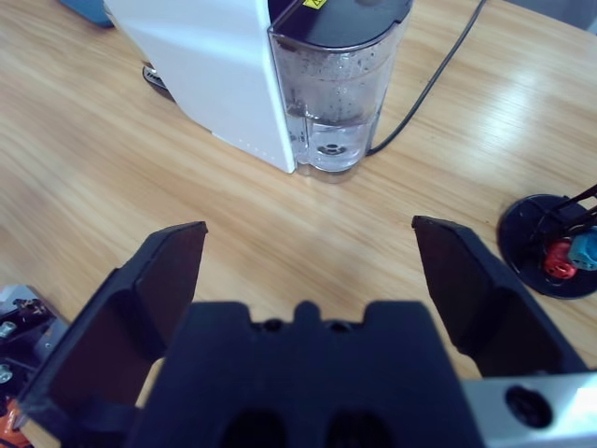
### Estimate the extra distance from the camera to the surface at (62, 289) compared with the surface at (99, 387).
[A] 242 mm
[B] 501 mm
A

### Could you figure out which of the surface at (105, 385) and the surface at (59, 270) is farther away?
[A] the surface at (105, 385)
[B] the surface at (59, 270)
B

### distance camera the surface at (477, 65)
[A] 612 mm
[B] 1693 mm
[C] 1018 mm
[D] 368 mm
D

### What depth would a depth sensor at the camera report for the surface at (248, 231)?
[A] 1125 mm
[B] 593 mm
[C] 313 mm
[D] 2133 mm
C

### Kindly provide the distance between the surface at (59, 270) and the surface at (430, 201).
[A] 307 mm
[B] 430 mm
B

